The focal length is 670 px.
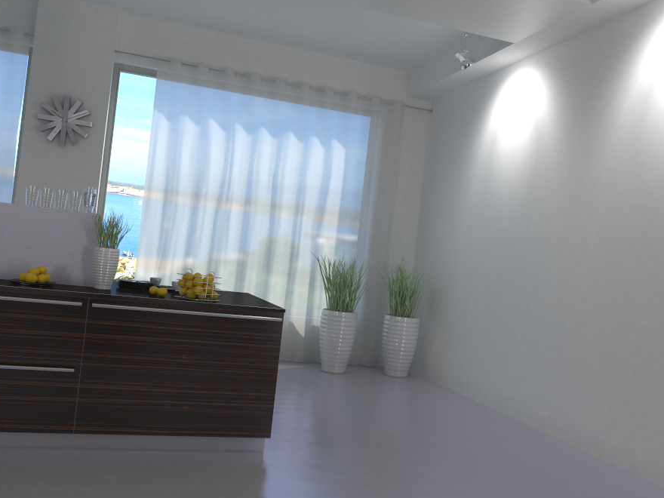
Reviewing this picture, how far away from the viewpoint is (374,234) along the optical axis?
25.5 ft

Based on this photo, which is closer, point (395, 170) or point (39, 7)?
point (39, 7)

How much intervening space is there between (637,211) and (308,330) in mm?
3975

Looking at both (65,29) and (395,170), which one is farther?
(395,170)

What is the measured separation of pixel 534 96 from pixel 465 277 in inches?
74.0

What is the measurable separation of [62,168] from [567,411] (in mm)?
5173

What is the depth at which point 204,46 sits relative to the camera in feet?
23.7

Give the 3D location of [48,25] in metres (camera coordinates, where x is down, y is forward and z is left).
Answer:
(-2.21, 6.64, 2.80)

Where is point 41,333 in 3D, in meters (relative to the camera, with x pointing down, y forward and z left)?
(0.45, 3.57, 1.54)

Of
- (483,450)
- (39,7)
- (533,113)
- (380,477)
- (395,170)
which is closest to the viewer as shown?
(380,477)

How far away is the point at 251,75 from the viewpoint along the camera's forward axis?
7288mm

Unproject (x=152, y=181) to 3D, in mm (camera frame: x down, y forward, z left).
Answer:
(-710, 7051, 1882)

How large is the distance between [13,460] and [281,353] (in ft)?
13.8

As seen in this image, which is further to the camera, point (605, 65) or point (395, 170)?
point (395, 170)

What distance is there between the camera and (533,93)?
233 inches

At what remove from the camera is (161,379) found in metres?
3.75

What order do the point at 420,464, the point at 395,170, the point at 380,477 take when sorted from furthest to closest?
1. the point at 395,170
2. the point at 420,464
3. the point at 380,477

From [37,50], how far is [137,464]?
4.76 meters

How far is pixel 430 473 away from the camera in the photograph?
3884 millimetres

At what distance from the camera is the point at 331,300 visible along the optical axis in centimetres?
706

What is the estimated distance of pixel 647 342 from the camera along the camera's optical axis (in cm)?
433

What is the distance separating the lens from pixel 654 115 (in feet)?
14.7

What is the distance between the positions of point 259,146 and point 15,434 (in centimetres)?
443
